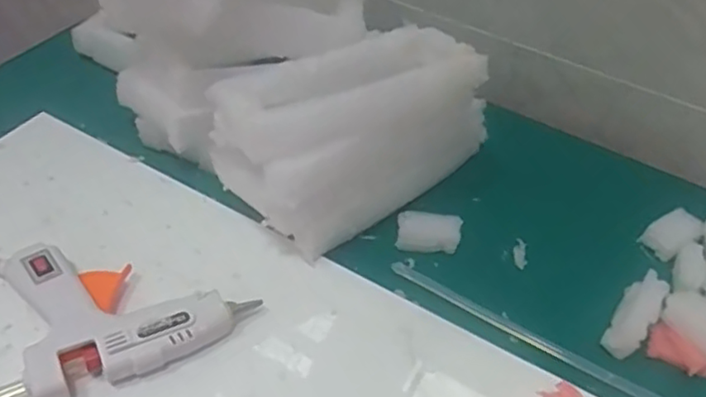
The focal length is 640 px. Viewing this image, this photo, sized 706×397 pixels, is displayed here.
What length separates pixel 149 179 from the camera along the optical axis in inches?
20.06

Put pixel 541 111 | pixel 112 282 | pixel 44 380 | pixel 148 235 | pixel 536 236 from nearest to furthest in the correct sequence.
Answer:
pixel 44 380 < pixel 112 282 < pixel 148 235 < pixel 536 236 < pixel 541 111

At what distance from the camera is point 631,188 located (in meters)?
0.568

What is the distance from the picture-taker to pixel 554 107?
663 mm

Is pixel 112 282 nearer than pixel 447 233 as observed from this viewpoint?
Yes

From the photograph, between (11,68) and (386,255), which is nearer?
(386,255)

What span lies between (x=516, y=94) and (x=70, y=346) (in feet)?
1.610

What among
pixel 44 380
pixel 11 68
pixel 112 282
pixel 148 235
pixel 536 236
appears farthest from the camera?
pixel 11 68

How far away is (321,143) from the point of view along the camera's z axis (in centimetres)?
41.2

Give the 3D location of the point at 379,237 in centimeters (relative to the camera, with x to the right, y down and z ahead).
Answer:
(2.0, 3.1, 50.3)

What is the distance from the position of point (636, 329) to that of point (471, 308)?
11.3 cm

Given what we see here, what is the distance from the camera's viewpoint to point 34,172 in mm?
500

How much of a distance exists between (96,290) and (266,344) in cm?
11.7

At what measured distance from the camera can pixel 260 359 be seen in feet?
1.337

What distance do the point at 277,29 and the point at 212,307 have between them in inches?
9.00

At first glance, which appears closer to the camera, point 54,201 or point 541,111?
point 54,201

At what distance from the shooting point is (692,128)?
23.63 inches

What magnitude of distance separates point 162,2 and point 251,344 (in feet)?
0.815

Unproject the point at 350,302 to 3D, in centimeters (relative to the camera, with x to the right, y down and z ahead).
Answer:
(-0.2, 7.3, 45.0)

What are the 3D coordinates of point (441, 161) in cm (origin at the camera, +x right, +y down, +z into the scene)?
(7.4, -3.1, 53.4)

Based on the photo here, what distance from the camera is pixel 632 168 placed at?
58.6 centimetres

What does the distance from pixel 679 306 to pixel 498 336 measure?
12.8 cm

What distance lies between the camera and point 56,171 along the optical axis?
1.658 feet
